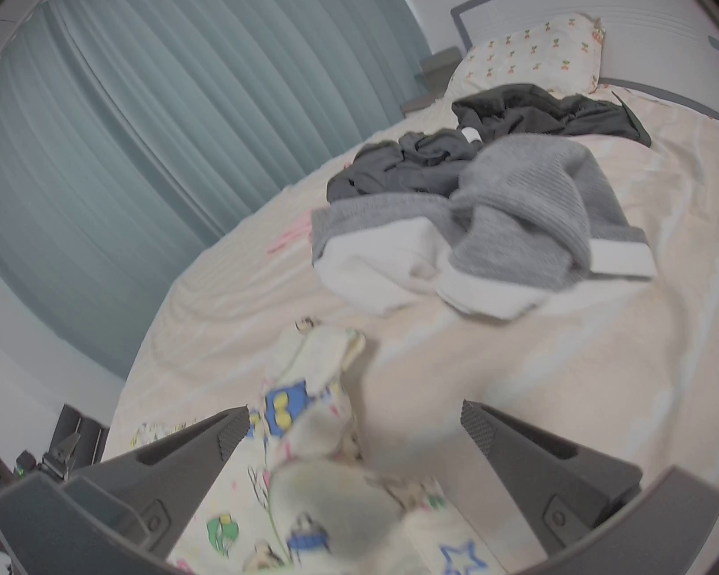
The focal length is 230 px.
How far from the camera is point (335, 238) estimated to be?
0.804 ft

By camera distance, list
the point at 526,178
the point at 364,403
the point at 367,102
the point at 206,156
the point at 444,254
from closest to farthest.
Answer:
the point at 526,178, the point at 364,403, the point at 444,254, the point at 206,156, the point at 367,102

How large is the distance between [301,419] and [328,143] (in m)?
1.346

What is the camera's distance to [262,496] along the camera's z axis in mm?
134

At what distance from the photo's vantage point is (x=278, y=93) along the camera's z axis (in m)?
0.912

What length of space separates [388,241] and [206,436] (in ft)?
0.593

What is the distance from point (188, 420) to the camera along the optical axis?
0.769ft

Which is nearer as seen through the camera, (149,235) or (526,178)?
(526,178)

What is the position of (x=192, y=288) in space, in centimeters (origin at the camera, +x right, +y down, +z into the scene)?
(-56.6, 0.0, 66.2)

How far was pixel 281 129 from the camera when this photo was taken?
1.015 meters

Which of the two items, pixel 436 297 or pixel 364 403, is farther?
pixel 436 297

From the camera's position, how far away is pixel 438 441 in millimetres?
122

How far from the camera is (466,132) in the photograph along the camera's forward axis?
217 millimetres

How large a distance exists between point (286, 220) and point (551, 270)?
0.582m

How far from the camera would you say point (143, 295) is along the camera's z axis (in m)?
1.119

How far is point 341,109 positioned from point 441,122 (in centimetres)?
74.4

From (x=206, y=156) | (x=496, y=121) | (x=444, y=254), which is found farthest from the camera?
(x=206, y=156)

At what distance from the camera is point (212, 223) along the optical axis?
3.607 feet

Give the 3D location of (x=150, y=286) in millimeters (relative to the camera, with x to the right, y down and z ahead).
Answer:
(-1315, -19, 1114)

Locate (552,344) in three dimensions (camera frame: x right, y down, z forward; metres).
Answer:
(0.130, 0.037, 0.124)

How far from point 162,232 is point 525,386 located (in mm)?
1546

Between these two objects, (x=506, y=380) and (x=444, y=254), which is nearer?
(x=506, y=380)

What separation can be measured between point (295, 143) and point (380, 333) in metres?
1.243
